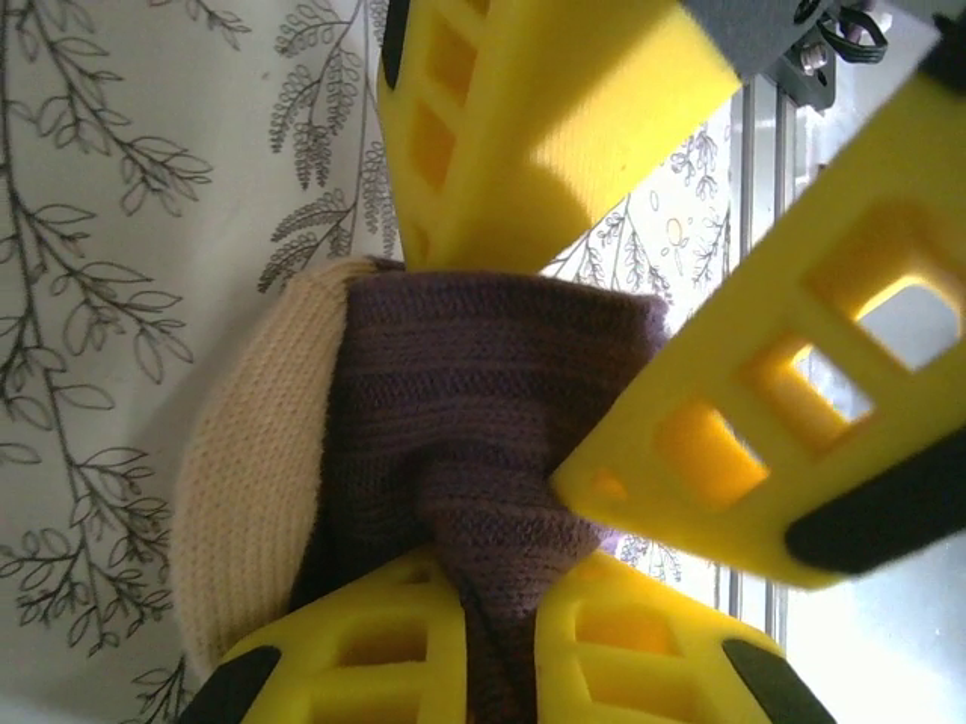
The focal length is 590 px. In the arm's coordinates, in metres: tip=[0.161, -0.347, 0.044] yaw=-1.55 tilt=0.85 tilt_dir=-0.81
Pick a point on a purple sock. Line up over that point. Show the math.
Purple sock: pixel (483, 392)
Spot straight below the gripper: (394, 543)
Error right in the picture ≈ -0.014 m, ignoring height (the point only appears right of the landing spot because of the viewpoint)
Error up in the picture ≈ 0.029 m
Picture right, in the arm's axes = (cos(yaw), sin(yaw)) = (cos(-1.55), sin(-1.55)) = (0.021, -1.000)
Picture up, in the arm's axes = (-sin(yaw), cos(yaw)) = (1.000, 0.021)
Move = error right * picture right + error up * picture up = -0.014 * (0.021, -1.000) + 0.029 * (1.000, 0.021) = (0.029, 0.015) m
Goal = tip + move = (0.161, -0.347) + (0.029, 0.015) = (0.190, -0.332) m
Distance to move = sqrt(0.029^2 + 0.015^2) = 0.033 m
Lined up before the move (within 0.02 m)? 0.033 >= 0.02, so no
